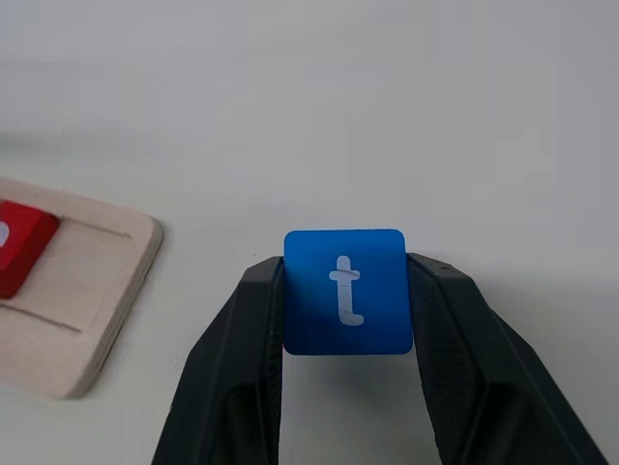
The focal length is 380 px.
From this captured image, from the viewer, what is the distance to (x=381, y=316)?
90mm

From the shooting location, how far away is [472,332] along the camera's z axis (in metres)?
0.065

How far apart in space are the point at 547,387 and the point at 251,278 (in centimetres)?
5.6

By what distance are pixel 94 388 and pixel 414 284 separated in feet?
0.349

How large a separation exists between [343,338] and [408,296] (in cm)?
1.9

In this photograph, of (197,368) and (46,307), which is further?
(46,307)

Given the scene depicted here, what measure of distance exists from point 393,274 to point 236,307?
0.134 feet

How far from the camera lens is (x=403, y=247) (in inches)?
3.76

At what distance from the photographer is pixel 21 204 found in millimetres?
149

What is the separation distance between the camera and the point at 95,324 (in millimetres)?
128

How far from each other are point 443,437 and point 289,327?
1.53 inches

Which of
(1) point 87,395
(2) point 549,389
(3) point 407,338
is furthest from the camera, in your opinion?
(1) point 87,395

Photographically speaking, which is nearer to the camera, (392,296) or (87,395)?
(392,296)

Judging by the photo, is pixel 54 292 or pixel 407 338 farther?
pixel 54 292

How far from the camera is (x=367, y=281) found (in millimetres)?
93

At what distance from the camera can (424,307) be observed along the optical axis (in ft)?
0.267

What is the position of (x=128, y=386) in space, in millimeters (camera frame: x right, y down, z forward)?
(-56, 49, 121)

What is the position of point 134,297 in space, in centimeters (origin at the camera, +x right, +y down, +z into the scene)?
(-6.0, 2.3, 13.5)

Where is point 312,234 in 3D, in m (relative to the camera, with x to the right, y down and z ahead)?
(0.002, 0.001, 0.097)

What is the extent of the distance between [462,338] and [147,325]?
10.4 cm

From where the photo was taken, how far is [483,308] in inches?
2.68

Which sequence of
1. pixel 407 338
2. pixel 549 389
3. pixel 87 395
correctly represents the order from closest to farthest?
pixel 549 389 → pixel 407 338 → pixel 87 395

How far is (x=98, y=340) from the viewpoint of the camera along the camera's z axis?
0.126 meters
